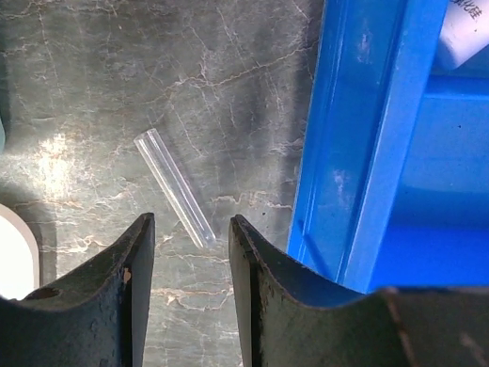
Give the along-axis distance from the fingertip plane to the tiny white vial at (470, 26). Tell me briefly.

Around 5.3 cm to go.

Identify whether the blue plastic divided tray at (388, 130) is left or right of the gripper in the image. Tell me briefly.

Right.

hmm, the tiny white vial at (470, 26)... left of my hand or right? Tell me briefly.

That's right.

